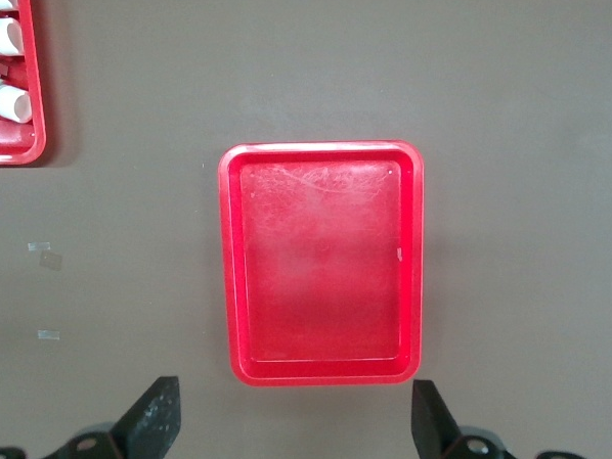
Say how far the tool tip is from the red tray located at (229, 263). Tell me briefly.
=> I'd put it at 39cm.
